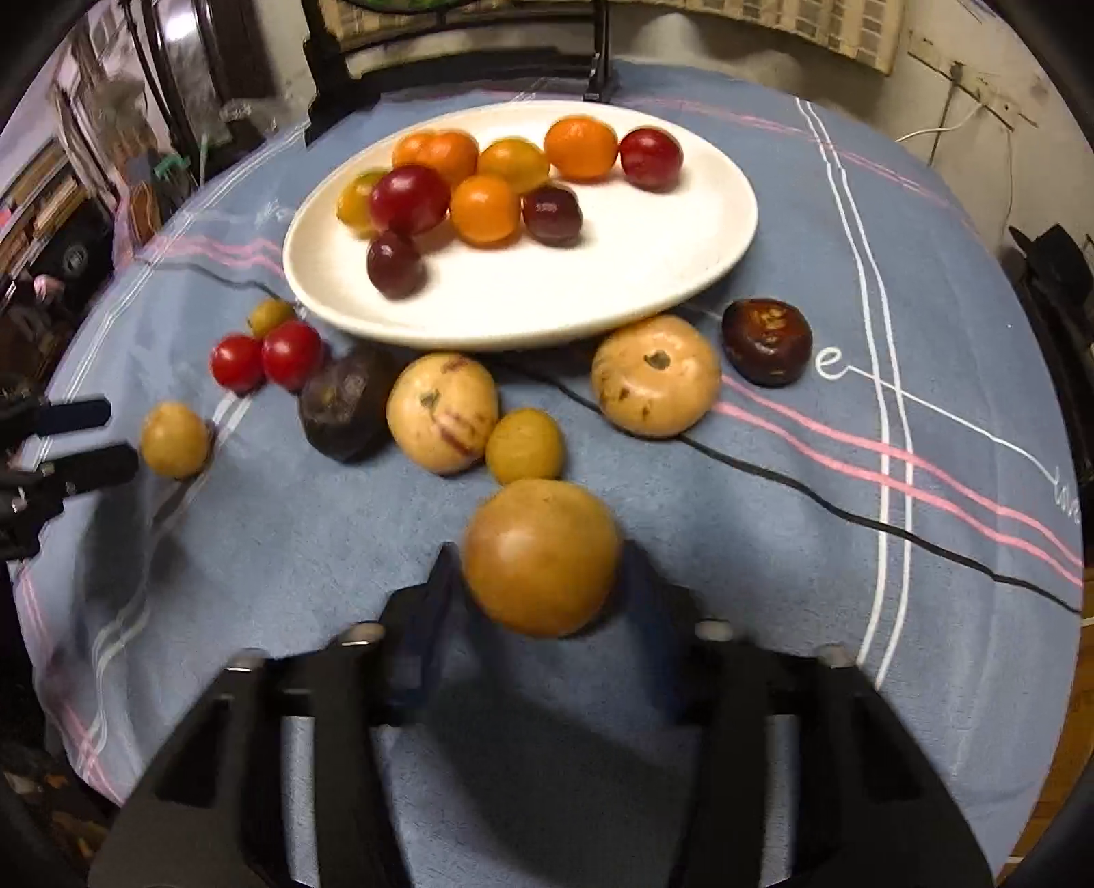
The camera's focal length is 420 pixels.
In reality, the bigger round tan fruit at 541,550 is 0.041 meters wide.
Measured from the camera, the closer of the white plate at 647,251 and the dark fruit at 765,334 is the dark fruit.
